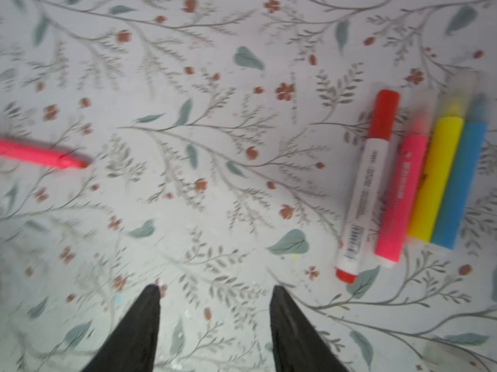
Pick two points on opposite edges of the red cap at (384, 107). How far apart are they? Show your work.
True span ≈ 3.7 cm
Endpoints: (378, 138), (389, 90)
Apparent span = sqrt((389 - 378)^2 + (138 - 90)^2) = 49 px
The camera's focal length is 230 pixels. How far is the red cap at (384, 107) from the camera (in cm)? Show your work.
Distance = focal length * true span / apparent span = 230 * 3.7 / 49 = 17.4 cm
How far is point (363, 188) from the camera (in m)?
0.18
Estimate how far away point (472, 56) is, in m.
0.19
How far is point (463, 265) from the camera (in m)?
0.17
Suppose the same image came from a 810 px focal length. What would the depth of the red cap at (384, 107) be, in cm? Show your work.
Distance = focal length * true span / apparent span = 810 * 3.7 / 49 = 61.2 cm
